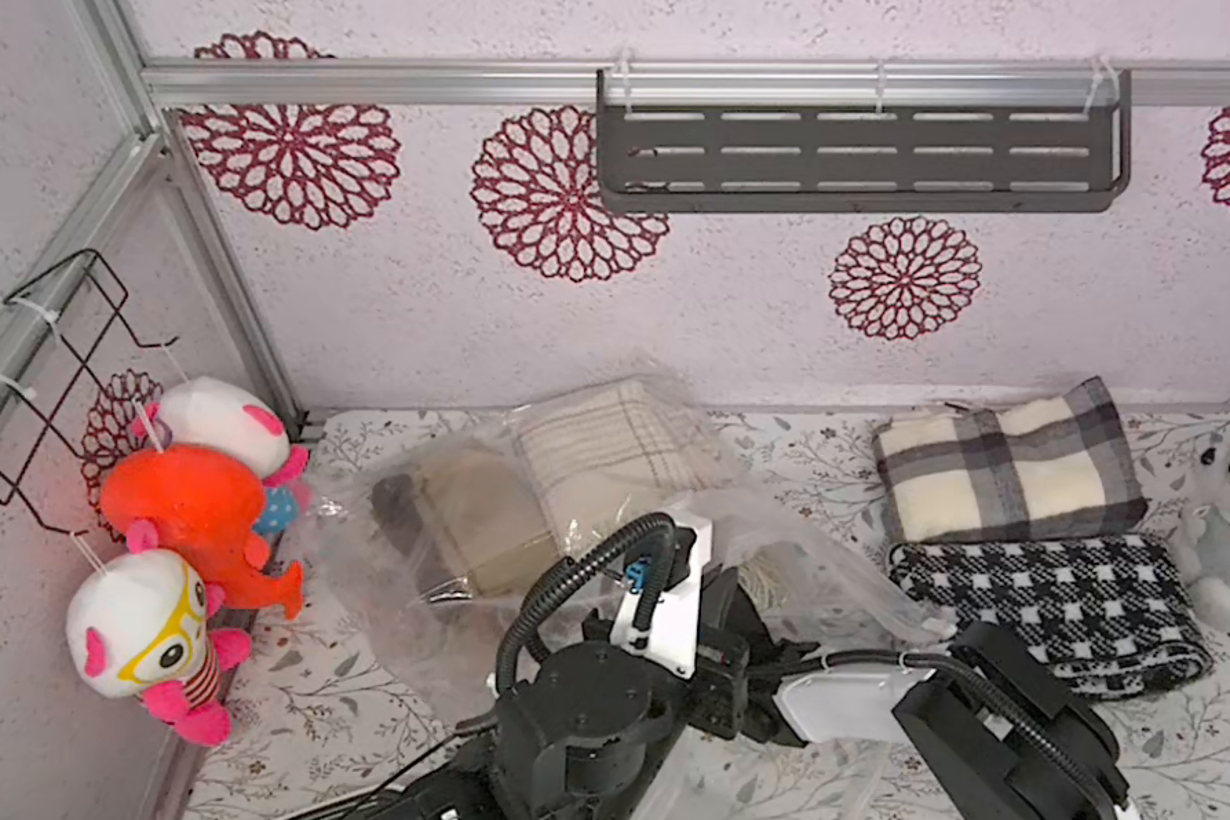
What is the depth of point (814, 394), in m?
1.269
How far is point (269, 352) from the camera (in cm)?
118.7
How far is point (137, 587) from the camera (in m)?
0.817
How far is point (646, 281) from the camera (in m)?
1.138
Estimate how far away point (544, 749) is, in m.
0.469
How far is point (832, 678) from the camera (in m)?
0.753
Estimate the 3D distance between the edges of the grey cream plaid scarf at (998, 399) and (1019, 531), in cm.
17.6
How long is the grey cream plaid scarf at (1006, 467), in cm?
27.3
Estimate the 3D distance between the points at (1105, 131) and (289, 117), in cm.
77.3
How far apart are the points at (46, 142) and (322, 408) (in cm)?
45.7
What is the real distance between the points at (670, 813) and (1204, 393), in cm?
92.8
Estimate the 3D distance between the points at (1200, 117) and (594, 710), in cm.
87.0
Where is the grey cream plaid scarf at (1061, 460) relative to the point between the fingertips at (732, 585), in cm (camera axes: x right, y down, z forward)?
35.4, -10.3, 41.8
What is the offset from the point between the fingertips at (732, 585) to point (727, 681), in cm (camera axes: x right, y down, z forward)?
-0.2, 4.7, -10.2
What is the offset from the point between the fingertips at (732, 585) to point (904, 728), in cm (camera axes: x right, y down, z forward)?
10.8, 8.7, -3.8
